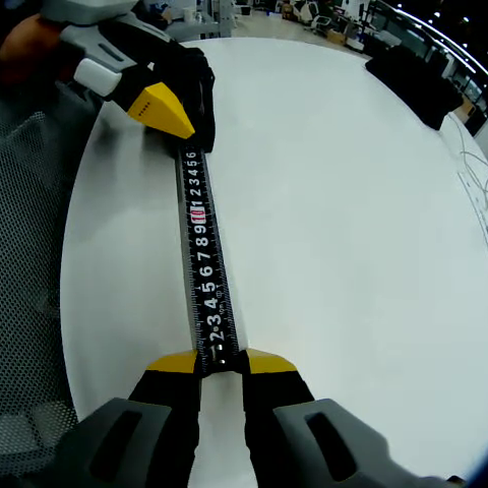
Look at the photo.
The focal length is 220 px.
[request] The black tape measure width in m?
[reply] 0.022 m
